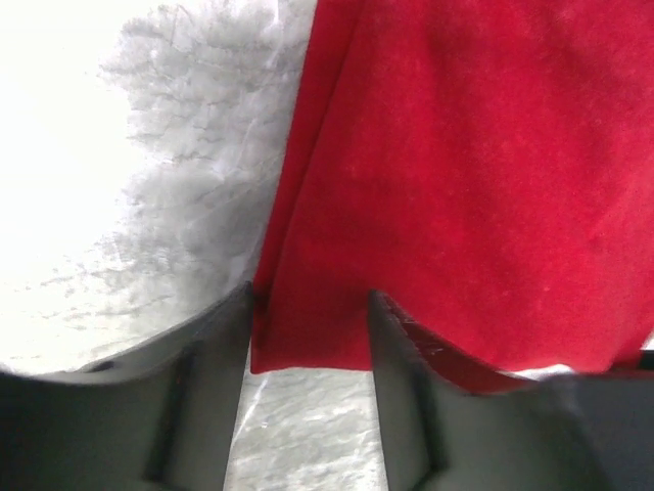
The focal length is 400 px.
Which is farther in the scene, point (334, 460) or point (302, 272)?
point (334, 460)

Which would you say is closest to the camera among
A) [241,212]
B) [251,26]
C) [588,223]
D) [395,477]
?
[395,477]

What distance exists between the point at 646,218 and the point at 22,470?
24.3 centimetres

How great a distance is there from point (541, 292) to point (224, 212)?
0.488ft

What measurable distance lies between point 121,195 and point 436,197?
11.4cm

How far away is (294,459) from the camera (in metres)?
0.21

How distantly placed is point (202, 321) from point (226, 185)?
0.05 metres

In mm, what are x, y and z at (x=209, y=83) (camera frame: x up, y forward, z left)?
(52, 125, 36)

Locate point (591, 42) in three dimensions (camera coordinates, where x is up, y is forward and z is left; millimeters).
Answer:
(77, 147, -99)

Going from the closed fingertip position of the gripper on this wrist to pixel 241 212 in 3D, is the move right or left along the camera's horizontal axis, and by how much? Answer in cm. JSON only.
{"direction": "left", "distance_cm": 2.5}

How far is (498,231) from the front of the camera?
0.557ft

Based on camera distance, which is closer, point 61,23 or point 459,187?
point 61,23

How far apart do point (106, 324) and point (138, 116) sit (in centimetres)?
7.7

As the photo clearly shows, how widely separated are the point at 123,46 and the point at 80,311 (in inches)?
3.56

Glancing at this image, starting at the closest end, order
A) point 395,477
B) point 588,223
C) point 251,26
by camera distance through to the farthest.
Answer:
point 395,477
point 251,26
point 588,223

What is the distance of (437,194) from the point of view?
0.516ft

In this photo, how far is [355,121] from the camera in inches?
5.45

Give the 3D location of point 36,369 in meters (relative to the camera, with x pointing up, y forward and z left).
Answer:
(-0.045, 0.146, 0.107)

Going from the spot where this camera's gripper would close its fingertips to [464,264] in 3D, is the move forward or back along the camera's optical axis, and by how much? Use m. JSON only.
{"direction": "forward", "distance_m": 0.024}

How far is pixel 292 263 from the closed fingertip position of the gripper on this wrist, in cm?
1.4

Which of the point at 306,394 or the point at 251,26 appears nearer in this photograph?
the point at 251,26

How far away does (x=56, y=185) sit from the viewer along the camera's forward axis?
0.404 ft

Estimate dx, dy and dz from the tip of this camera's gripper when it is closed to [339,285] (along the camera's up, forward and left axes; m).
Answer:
(0.002, 0.012, -0.012)

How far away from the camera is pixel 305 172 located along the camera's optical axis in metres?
0.14

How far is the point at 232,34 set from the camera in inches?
4.79

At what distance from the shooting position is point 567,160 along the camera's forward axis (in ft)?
0.54

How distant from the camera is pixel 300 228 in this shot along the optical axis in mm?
150
